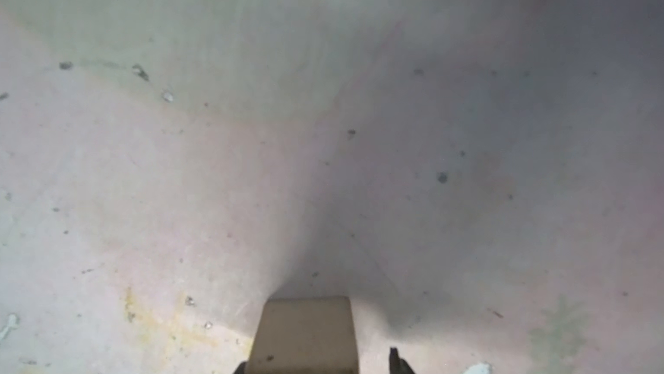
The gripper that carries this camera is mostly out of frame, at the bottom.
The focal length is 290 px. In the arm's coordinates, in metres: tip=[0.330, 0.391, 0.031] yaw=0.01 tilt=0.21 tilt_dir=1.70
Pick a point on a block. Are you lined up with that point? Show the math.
Block: pixel (301, 366)
Spot straight below the gripper: (328, 371)
Error right in the picture ≈ -0.008 m
Error up in the picture ≈ 0.016 m
Picture right, in the arm's axes = (cos(yaw), sin(yaw)) = (cos(0.01), sin(0.01)) = (1.000, 0.010)
Picture up, in the arm's axes = (-sin(yaw), cos(yaw)) = (-0.010, 1.000)
Move = error right · picture right + error up · picture up = -0.008 · (1.000, 0.010) + 0.016 · (-0.010, 1.000) = (-0.008, 0.016) m
Target = tip + move = (0.330, 0.391) + (-0.008, 0.016) = (0.322, 0.407) m
Distance to move = √((-0.008)² + 0.016²) = 0.018 m
Lined up (within 0.02 m)? 0.018 < 0.02, so yes
